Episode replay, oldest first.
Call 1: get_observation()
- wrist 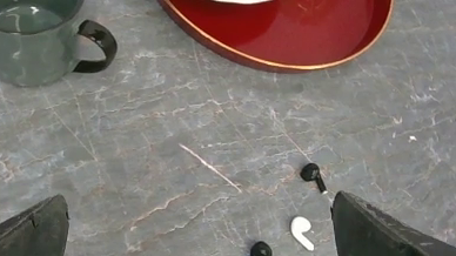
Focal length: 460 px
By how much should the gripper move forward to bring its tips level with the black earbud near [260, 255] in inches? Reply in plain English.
3.8 inches forward.
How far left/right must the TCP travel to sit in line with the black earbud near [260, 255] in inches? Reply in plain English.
1.9 inches to the right or so.
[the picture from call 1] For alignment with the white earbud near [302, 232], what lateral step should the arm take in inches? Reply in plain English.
Should be 3.5 inches to the right.
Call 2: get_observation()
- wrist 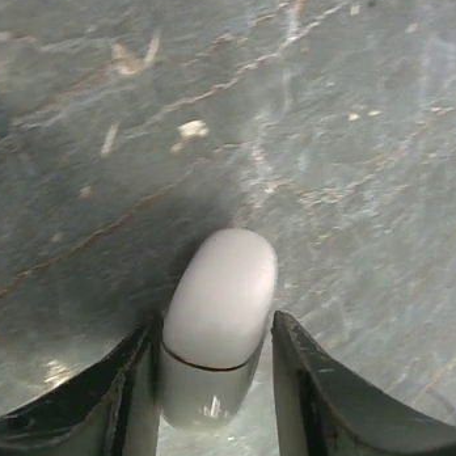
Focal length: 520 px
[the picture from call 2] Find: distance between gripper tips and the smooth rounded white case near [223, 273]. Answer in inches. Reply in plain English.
The gap is 1.0 inches.
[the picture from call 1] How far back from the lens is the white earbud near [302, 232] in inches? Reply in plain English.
About 16.3 inches.
